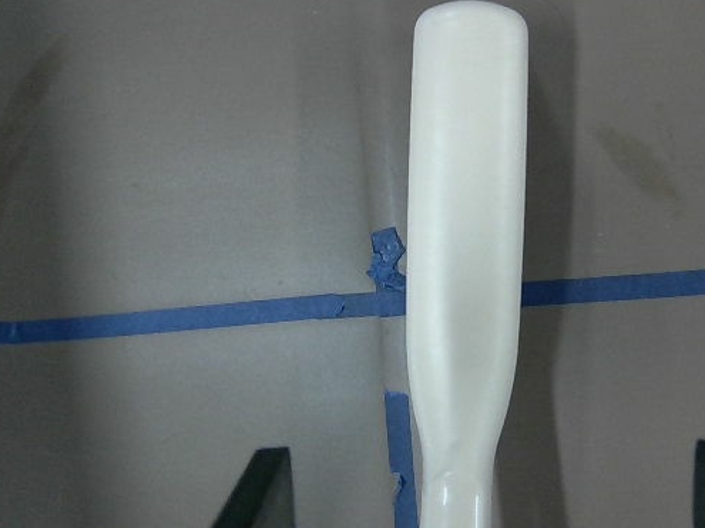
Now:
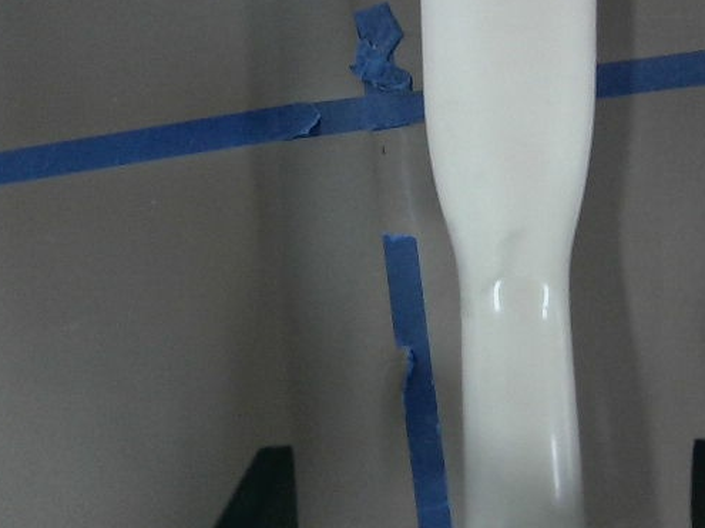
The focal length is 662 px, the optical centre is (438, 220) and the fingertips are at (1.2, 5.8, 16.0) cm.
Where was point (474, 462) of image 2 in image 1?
out of view
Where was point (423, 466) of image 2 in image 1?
out of view
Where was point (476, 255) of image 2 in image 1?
[432, 452]
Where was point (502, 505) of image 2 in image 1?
out of view
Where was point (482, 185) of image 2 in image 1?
[441, 402]
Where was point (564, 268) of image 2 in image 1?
[490, 466]
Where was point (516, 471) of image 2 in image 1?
out of view
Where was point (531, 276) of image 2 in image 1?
[466, 474]
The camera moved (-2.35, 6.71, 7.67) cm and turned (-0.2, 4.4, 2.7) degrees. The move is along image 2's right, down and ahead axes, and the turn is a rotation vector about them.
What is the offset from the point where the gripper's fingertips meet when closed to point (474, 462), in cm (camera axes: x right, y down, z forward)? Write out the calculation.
Match in image 1: out of view, so can't triangulate
Depth ≈ 15.2 cm
Right of the camera = (x - centre x) * depth / focal length = (474 - 438) * 15.2 / 662 = 0.8 cm
Down from the camera = (y - centre y) * depth / focal length = (462 - 220) * 15.2 / 662 = 5.6 cm
Offset = (right, down, depth) - fingertips = (0.8, 5.6, 15.2) - (1.2, 5.8, 16.0) = (-0.4, -0.2, -0.8) cm
If I closed now, would that point be between the fingertips? yes
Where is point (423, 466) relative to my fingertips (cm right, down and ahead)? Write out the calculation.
Match in image 1: out of view, so can't triangulate
Depth ≈ 19.4 cm
Right of the camera = (x - centre x) * depth / focal length = (423 - 438) * 19.4 / 662 = -0.4 cm
Down from the camera = (y - centre y) * depth / focal length = (466 - 220) * 19.4 / 662 = 7.2 cm
Offset = (right, down, depth) - fingertips = (-0.4, 7.2, 19.4) - (1.2, 5.8, 16.0) = (-1.6, 1.4, 3.4) cm
If I closed now, would that point be between the fingertips? no
